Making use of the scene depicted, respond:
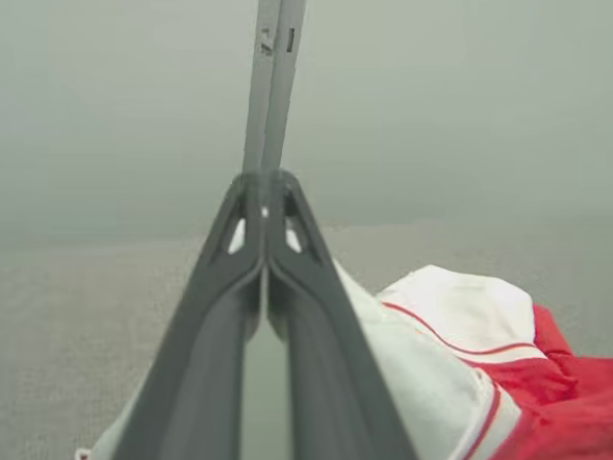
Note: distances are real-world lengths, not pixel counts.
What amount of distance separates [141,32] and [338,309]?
651mm

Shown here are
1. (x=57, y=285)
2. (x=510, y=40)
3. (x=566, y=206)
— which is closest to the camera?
(x=57, y=285)

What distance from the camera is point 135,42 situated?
63.0 centimetres

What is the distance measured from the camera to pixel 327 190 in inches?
35.12

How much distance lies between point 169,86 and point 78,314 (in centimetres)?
40.0

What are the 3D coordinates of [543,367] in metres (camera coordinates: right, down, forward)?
(0.155, 0.089, 0.366)

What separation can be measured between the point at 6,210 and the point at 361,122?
0.563 meters

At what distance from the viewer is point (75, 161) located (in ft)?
2.277

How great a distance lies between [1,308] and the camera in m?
0.376

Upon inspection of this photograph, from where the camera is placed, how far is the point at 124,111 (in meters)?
0.678

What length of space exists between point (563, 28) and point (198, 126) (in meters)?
0.627

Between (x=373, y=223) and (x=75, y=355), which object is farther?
(x=373, y=223)

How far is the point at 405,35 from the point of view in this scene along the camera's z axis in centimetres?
77.0

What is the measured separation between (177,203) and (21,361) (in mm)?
474

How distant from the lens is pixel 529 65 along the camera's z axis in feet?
2.880

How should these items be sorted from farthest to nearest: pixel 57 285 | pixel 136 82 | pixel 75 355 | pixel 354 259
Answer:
pixel 136 82, pixel 354 259, pixel 57 285, pixel 75 355

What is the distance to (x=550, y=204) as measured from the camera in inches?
42.96

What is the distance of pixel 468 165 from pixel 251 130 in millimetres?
429

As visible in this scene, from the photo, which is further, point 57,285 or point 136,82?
point 136,82

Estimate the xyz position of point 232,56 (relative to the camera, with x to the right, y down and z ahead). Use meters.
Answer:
(-0.103, -0.244, 0.690)

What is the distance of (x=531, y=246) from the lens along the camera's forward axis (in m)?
0.572

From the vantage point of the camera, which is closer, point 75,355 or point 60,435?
point 60,435

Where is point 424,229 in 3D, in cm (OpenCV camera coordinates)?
(12.7, -0.2, 57.8)
